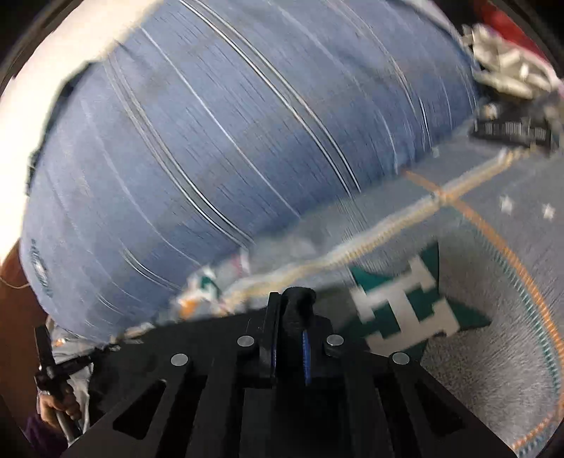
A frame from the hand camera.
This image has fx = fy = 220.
The spot at pixel [175, 270] vs the spot at pixel [448, 154], which is nearer the lens?
=> the spot at pixel [448, 154]
Of the two, the spot at pixel [215, 110] and the spot at pixel [363, 175], which one is farther back?
=> the spot at pixel [363, 175]
Estimate the camera's range to the spot at pixel [223, 179]. A rough figure will do.
=> 23 centimeters
What's the z-distance of the spot at pixel [155, 211] from the camera? A rough figure will do.
=> 24 centimeters
Estimate the real-world distance between the spot at pixel [155, 211] and the spot at pixel [363, 175]. A rough figure will do.
=> 26 centimeters
If I'm looking through this camera, how far away is the spot at pixel [167, 180]? A rough figure will do.
=> 23 centimeters
